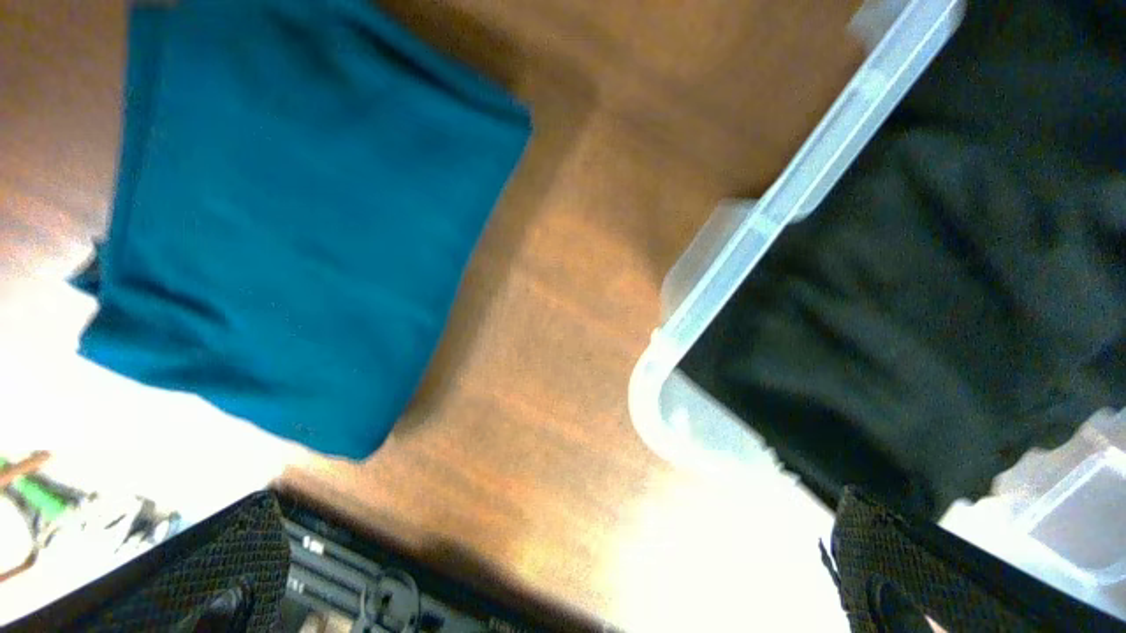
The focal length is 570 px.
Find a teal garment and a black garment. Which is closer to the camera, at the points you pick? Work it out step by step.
Teal garment: pixel (322, 148), depth ~ 27.1 cm
Black garment: pixel (912, 345), depth ~ 24.1 cm
Comparison: 24.1 < 27.1
Answer: black garment
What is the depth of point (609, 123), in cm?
30.4
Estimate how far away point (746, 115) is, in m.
0.30
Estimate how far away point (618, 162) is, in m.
0.31
